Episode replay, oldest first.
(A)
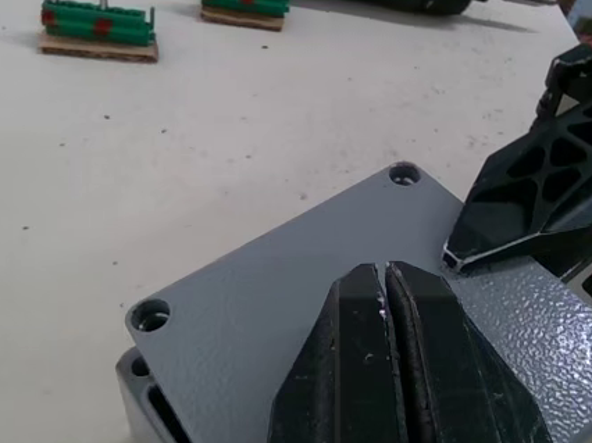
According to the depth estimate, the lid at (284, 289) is 5 inches from the camera.
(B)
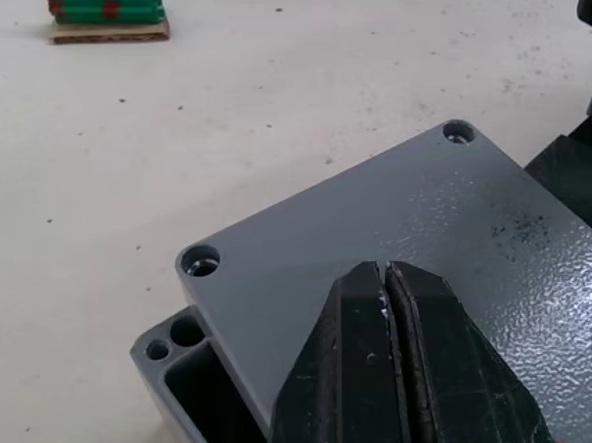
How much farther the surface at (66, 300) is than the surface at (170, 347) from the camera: 2 inches.
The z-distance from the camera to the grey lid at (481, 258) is 4 inches.
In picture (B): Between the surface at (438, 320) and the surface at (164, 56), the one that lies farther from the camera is the surface at (164, 56).
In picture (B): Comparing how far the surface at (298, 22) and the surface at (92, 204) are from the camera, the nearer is the surface at (92, 204).
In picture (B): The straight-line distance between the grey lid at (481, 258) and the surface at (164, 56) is 7 inches.
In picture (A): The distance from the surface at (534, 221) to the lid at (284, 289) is 2 inches.
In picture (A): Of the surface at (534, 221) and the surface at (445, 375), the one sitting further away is the surface at (534, 221).
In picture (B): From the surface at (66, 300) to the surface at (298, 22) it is 7 inches.
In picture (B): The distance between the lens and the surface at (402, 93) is 9 inches.
